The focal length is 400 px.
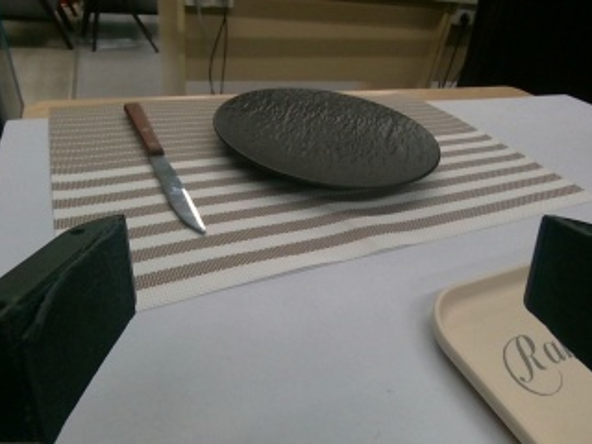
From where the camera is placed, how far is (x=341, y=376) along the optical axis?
191 mm

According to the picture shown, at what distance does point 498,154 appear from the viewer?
0.437 m

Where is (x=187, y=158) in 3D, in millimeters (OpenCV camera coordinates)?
(-92, -54, 340)

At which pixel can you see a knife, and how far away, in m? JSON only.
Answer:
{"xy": [163, 165], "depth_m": 0.316}

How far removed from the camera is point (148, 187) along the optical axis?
296mm

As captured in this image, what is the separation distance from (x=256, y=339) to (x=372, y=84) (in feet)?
5.990

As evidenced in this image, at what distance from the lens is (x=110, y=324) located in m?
0.078

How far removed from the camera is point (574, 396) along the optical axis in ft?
0.650

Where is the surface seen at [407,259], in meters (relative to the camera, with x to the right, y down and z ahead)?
(0.074, 0.025, 0.269)

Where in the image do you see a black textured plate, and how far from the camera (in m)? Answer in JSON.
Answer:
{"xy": [324, 134], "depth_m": 0.395}

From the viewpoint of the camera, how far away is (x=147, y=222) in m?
0.263

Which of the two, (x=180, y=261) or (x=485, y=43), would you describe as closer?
(x=180, y=261)

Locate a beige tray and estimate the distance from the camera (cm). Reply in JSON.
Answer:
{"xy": [487, 324], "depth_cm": 22.7}

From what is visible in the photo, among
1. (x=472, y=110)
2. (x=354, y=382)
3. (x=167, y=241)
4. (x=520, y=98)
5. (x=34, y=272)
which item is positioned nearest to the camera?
(x=34, y=272)

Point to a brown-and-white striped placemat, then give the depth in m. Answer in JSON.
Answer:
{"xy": [311, 222], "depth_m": 0.288}

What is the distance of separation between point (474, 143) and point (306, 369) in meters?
0.362

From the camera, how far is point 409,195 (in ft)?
1.114

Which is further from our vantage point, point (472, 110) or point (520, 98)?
point (520, 98)

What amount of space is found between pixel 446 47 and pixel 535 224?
68.97 inches

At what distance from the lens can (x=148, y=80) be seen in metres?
2.314

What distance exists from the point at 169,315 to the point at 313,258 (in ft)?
0.313
